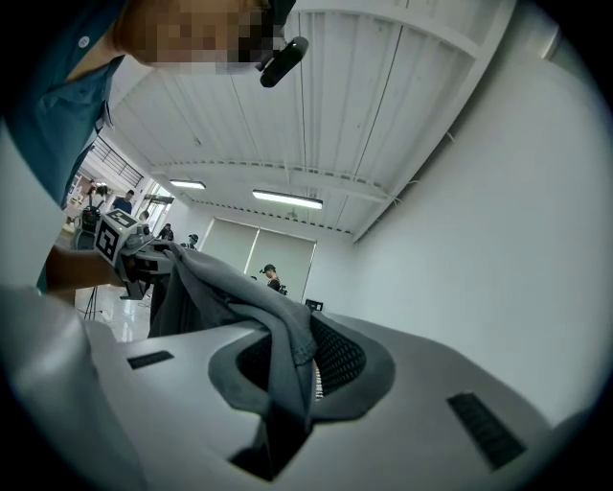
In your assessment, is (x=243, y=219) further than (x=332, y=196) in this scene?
Yes

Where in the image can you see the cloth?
[240, 302]

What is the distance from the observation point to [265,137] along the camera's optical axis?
1567mm

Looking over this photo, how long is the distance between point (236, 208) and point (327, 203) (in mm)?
2911

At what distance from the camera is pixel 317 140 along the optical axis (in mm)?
1477

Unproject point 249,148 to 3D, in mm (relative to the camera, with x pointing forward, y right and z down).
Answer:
(1764, -824, -1353)

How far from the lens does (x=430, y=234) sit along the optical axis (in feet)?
3.572

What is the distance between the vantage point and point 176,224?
4034 millimetres

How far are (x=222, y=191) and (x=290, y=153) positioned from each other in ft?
7.619

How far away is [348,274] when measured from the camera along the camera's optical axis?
11.406 ft

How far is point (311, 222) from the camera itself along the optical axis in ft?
12.065

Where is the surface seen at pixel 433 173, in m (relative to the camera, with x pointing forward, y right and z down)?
(1.104, 1.297, -0.713)

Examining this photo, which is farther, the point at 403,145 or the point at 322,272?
the point at 322,272

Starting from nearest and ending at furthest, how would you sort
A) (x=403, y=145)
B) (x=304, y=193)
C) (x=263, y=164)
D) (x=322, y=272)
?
(x=403, y=145) < (x=263, y=164) < (x=304, y=193) < (x=322, y=272)

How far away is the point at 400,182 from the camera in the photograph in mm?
1491

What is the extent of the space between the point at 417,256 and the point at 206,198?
16.575 feet

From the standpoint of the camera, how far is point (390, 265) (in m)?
1.774

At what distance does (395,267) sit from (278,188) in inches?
90.84
